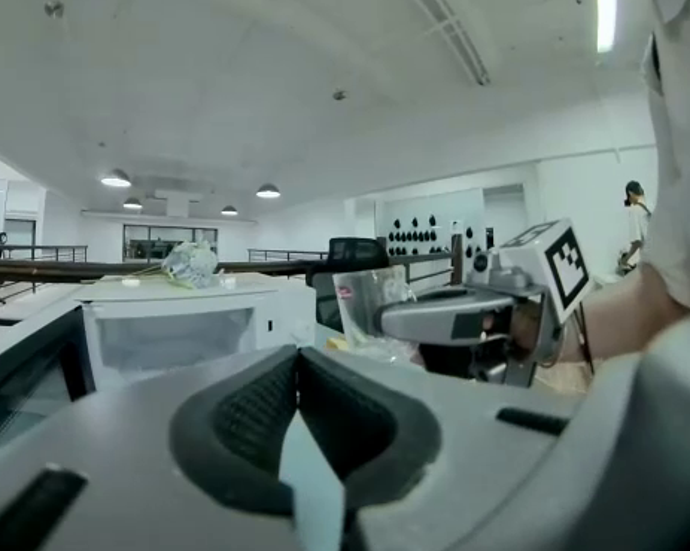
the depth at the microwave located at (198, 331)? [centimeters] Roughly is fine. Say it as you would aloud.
Fifty-five centimetres
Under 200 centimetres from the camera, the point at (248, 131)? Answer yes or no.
No
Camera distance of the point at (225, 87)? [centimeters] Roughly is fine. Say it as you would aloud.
Two hundred twenty-nine centimetres
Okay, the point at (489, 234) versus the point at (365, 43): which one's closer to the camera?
The point at (365, 43)
